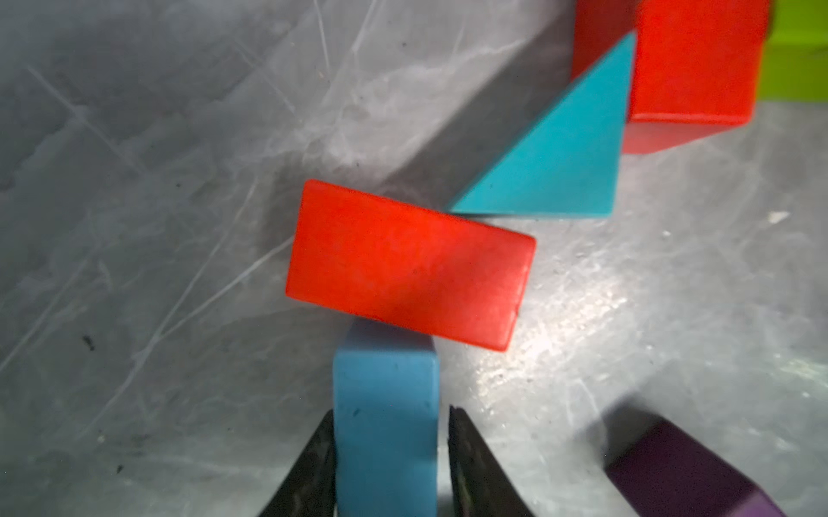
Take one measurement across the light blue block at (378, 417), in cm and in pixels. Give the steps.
Physical size ≈ 2.7 cm
Edge pixels: (334, 417), (437, 417)
Apparent size = 437 − 334 = 103 px
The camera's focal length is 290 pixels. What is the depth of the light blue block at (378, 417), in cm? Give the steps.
Depth = focal length × physical size ÷ apparent size = 290 × 2.7 ÷ 103 = 7.6 cm
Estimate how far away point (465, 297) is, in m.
0.072
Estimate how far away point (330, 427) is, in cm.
8.4
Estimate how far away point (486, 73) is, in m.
0.096
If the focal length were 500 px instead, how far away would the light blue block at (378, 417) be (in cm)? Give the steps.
Depth = focal length × physical size ÷ apparent size = 500 × 2.7 ÷ 103 = 13.1 cm
